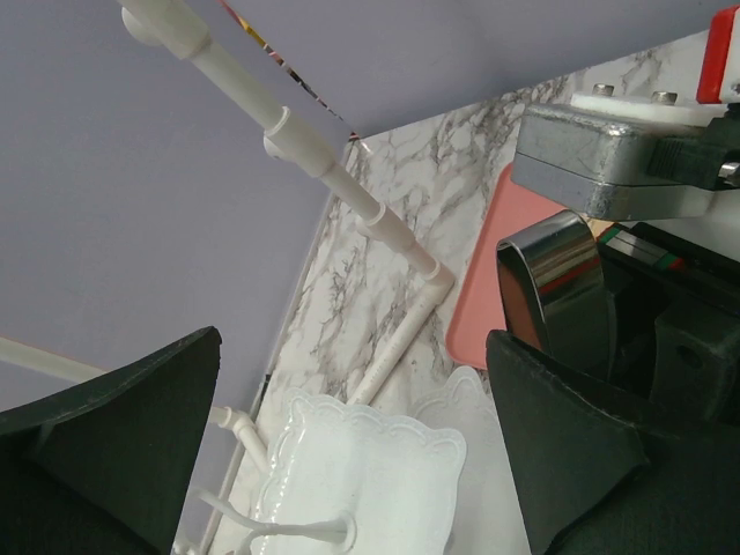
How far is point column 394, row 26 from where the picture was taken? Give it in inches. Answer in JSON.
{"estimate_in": 28.5}

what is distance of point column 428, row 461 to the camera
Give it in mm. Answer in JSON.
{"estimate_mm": 248}

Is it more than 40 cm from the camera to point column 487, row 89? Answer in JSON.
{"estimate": true}

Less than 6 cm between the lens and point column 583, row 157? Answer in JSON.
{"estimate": false}

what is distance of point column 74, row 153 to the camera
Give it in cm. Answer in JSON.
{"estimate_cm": 59.5}

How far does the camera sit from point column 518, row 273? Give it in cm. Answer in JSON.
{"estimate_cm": 12.4}

